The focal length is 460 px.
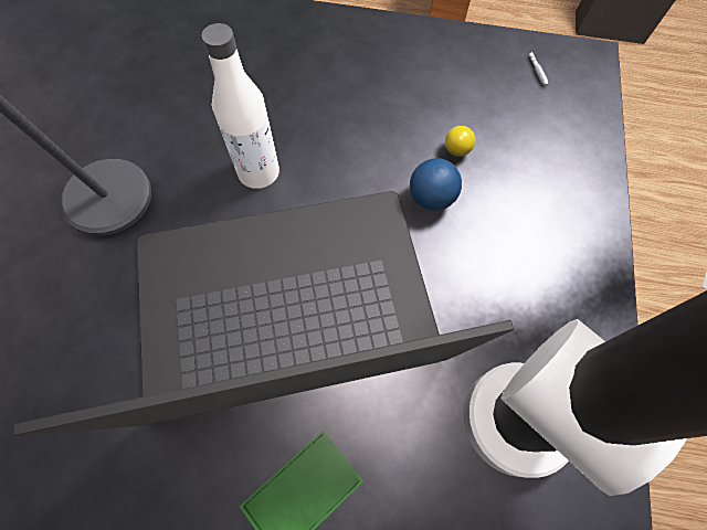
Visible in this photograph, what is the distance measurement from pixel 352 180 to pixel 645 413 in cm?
47.4

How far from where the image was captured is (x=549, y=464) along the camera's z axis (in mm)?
484

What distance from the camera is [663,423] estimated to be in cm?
26.4

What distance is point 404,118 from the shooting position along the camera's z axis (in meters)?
0.704

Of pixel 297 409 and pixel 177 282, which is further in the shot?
pixel 177 282

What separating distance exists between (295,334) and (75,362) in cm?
26.5

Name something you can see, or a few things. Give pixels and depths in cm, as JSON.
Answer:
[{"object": "tray", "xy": [303, 489], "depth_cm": 50.0}, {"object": "ball", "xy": [460, 140], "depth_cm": 64.2}, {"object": "laptop", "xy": [275, 311], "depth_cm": 56.7}, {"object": "bottle", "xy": [240, 110], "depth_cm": 51.4}]

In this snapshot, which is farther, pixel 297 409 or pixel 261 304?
pixel 261 304

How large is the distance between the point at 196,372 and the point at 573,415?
400mm

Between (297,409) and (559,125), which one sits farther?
(559,125)

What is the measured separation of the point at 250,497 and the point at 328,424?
0.111 metres

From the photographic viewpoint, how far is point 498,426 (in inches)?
19.25

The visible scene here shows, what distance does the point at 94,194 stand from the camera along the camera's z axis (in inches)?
24.46

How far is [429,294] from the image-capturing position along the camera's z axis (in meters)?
0.593

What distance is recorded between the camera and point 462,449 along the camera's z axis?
52.1 centimetres

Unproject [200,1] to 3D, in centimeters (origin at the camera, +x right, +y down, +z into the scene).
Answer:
(-26.5, -45.6, 79.5)

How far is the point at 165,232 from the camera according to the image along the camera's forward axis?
608mm

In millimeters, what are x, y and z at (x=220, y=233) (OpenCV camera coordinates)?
(-176, -42, 609)
